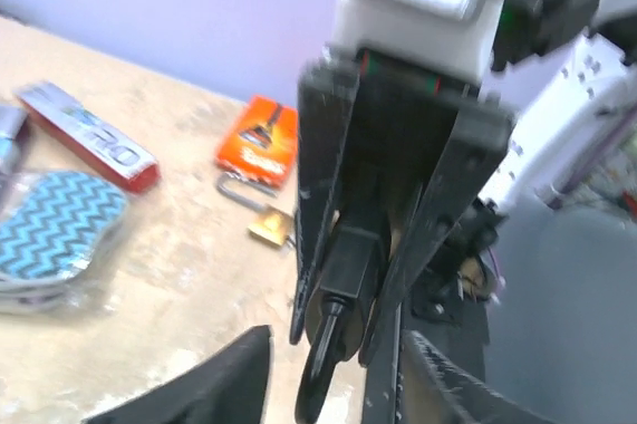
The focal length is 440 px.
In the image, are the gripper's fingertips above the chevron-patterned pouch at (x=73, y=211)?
No.
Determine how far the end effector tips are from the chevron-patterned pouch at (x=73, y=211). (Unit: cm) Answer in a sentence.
From the fingertips, the distance to the chevron-patterned pouch at (x=73, y=211) comes to 41 centimeters.
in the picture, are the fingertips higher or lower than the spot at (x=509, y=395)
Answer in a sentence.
In the picture, the fingertips appear higher than the spot at (x=509, y=395).
